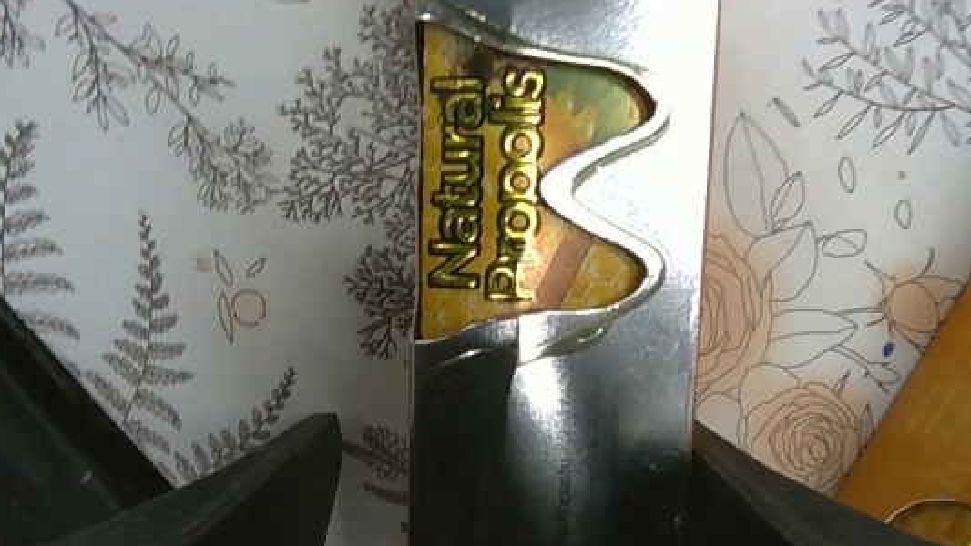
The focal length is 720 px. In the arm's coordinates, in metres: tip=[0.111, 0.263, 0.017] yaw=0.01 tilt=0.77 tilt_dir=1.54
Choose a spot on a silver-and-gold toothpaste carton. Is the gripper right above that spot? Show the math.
Silver-and-gold toothpaste carton: pixel (569, 13)
Going straight down, the gripper lands at: (496, 431)
Offset right in the image ≈ 0.010 m
Offset up in the image ≈ 0.071 m
Image right, in the arm's axes = (cos(yaw), sin(yaw)) = (cos(0.01), sin(0.01)) = (1.000, 0.010)
Image up, in the arm's axes = (-sin(yaw), cos(yaw)) = (-0.010, 1.000)
Move = offset right * image right + offset up * image up = 0.010 * (1.000, 0.010) + 0.071 * (-0.010, 1.000) = (0.009, 0.071) m
Goal = tip + move = (0.111, 0.263) + (0.009, 0.071) = (0.120, 0.334) m
Length of the move = sqrt(0.009^2 + 0.071^2) = 0.072 m
Lined up (within 0.02 m)? 0.072 >= 0.02, so no
